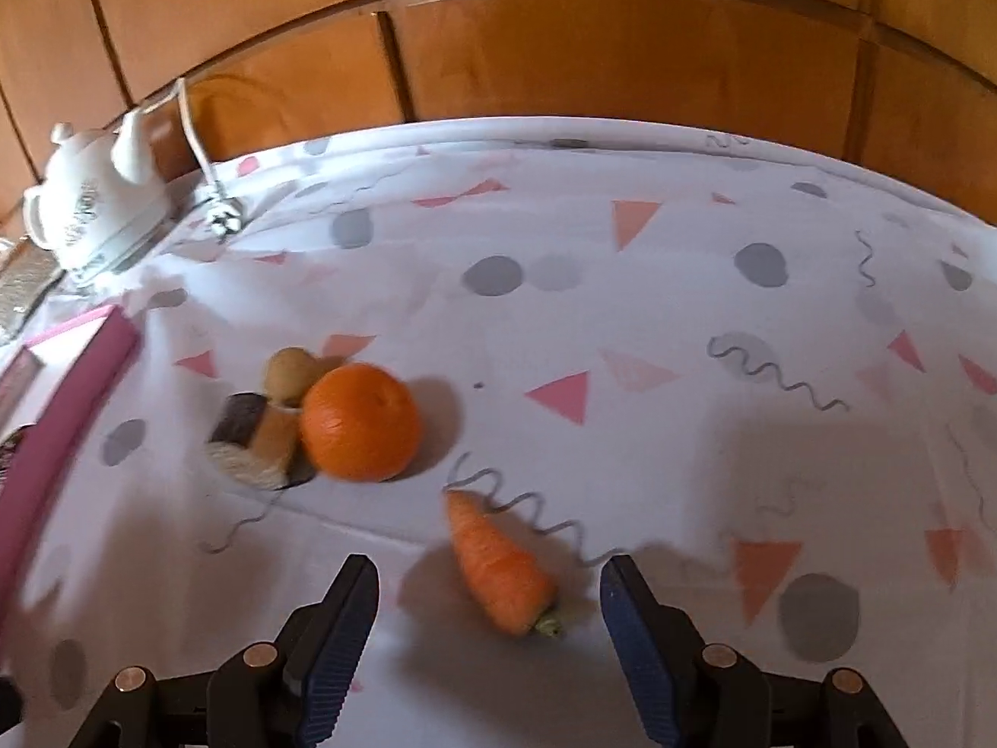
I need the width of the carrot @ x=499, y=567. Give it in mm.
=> About 18 millimetres.
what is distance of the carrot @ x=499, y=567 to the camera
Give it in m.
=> That's 0.119 metres.
